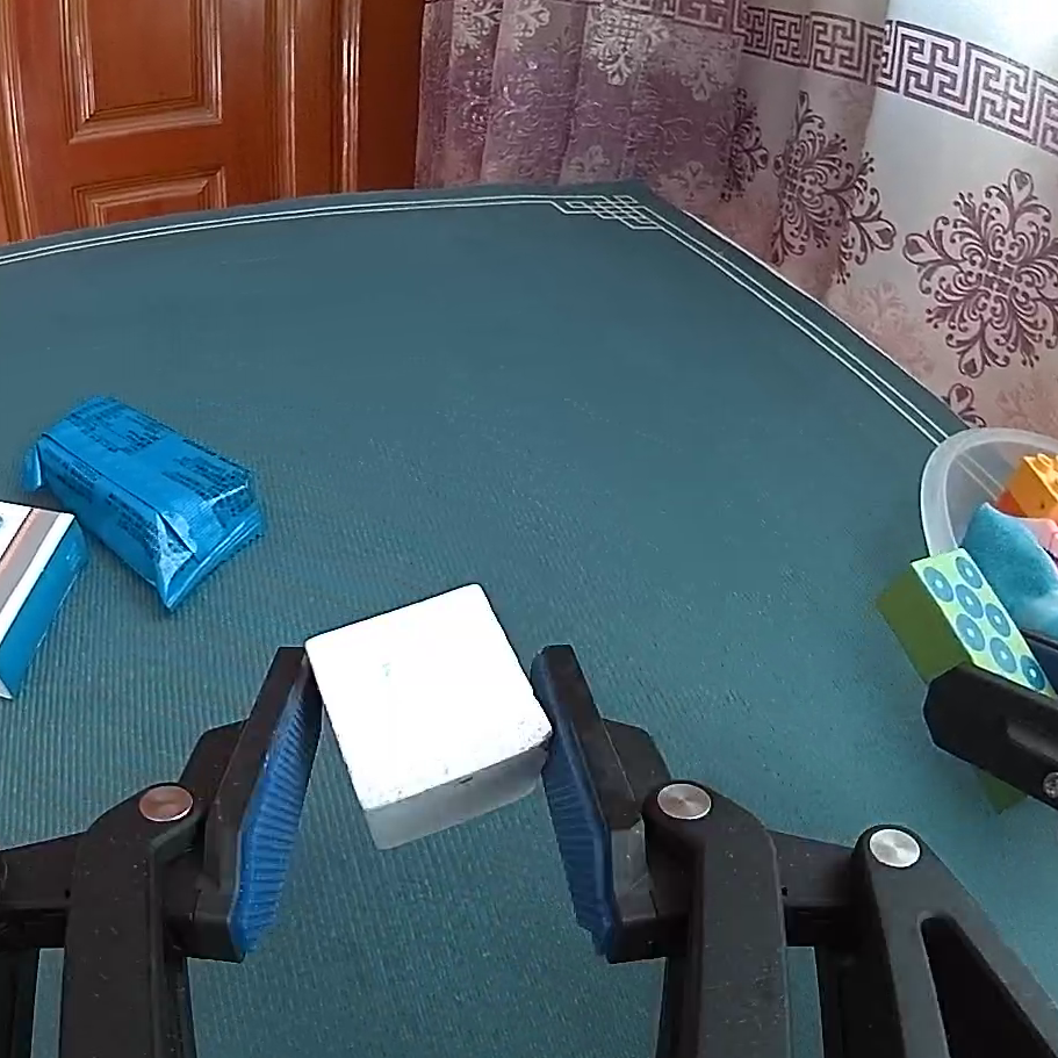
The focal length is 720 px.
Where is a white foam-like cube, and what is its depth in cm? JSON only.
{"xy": [436, 714], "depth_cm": 9.9}
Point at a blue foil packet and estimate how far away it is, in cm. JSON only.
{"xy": [171, 504], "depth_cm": 21.6}
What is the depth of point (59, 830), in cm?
15.2
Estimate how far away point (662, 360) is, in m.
0.351
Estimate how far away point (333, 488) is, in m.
0.264
